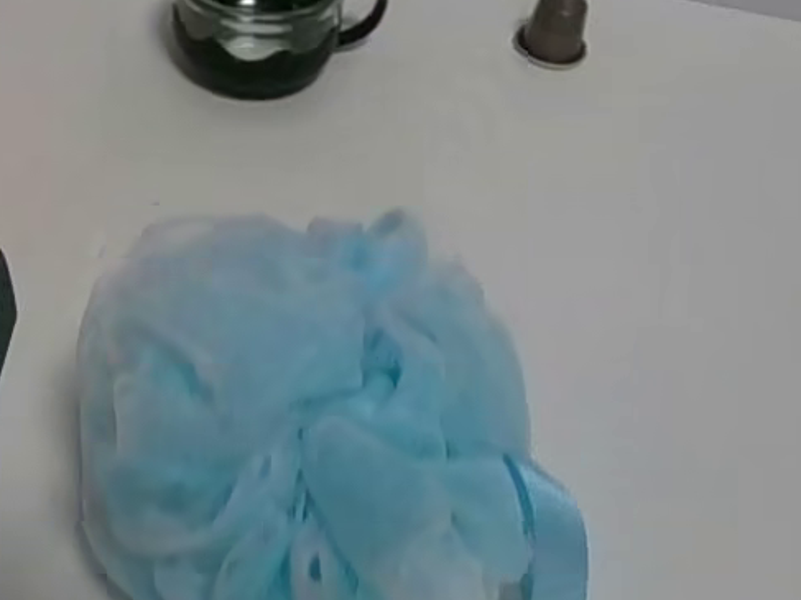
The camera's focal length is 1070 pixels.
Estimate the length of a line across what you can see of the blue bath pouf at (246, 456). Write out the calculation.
Actual span: about 12.1 cm
Edge pixels: (77, 462), (529, 447)
Apparent span = sqrt((529 - 77)^2 + (462 - 447)^2) = 452 px
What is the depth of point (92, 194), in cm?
43.4
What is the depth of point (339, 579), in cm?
26.3
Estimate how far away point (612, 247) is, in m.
0.448
